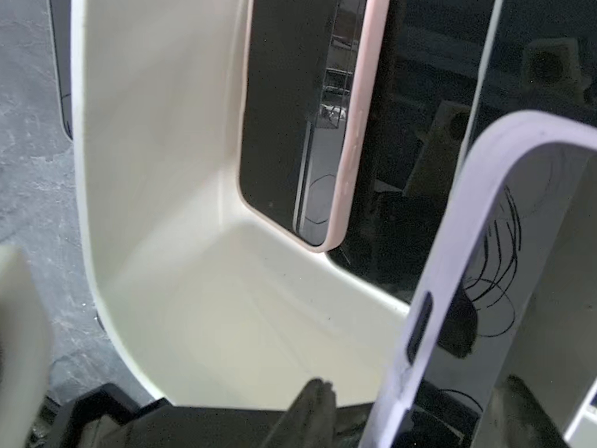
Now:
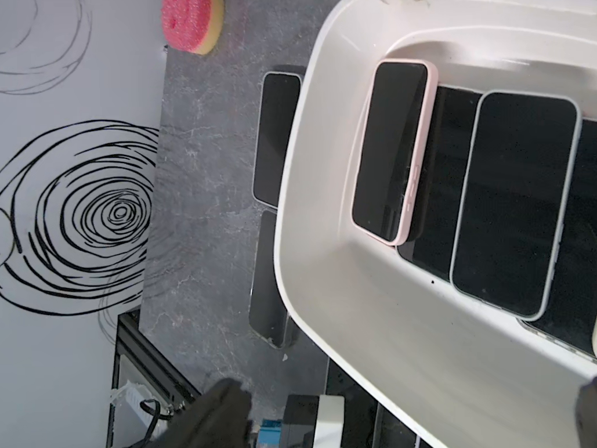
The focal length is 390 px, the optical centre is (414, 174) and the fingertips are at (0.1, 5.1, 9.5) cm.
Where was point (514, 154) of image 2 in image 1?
[575, 96]
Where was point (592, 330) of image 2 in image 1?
out of view
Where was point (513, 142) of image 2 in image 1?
[573, 69]
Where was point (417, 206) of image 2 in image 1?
[362, 179]
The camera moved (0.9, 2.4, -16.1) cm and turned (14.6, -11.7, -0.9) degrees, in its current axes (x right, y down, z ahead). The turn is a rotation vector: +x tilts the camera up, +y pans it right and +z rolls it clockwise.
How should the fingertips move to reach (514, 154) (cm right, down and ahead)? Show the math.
In image 1: (575, 96)
Lens distortion: small
With the camera's turn undone = (575, 96) rotated by (-14.6, 11.7, 0.9) degrees = (675, 197)
Shift in x = 675 - 514 = 161 px
Pixels from centre = 675 - 414 = 261 px
Depth = (focal length * move right - pixels from centre * move ahead) / shift = (390 * 0.9 - 261 * (-16.1)) / 161 = (351 - (-4202.1)) / 161 = 4553.1 / 161 = 28.3 cm
Right of the camera = (x - centre x) * depth / focal length = (514 - 414) * 28.3 / 390 = 7.3 cm
Down from the camera = (y - centre y) * depth / focal length = (154 - 174) * 28.3 / 390 = -1.5 cm
From the fingertips = (right, down, depth) - fingertips = (7.3, -1.5, 28.3) - (0.1, 5.1, 9.5) = (7.2, -6.6, 18.8) cm
If I closed now, would that point be between the fingertips? no
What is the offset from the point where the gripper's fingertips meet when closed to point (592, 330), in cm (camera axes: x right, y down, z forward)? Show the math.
In image 1: out of view, so can't triangulate
Estimated depth ≈ 26.7 cm
Right of the camera ≈ 12.2 cm
Down from the camera ≈ 9.9 cm
From the fingertips = (right, down, depth) - fingertips = (12.2, 9.9, 26.7) - (0.1, 5.1, 9.5) = (12.1, 4.8, 17.2) cm
If I closed now, would that point be between the fingertips? no
